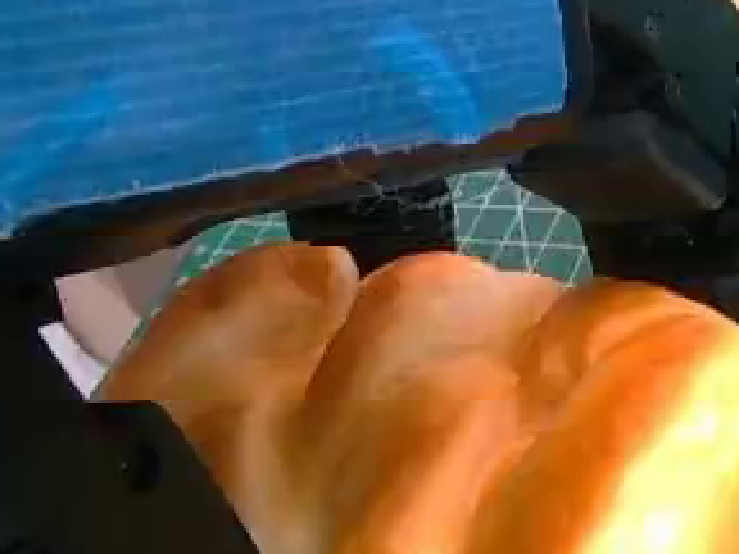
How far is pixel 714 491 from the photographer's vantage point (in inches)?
3.86

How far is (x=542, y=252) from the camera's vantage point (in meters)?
0.201

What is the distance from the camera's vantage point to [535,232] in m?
0.206

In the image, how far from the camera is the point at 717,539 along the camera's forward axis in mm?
97
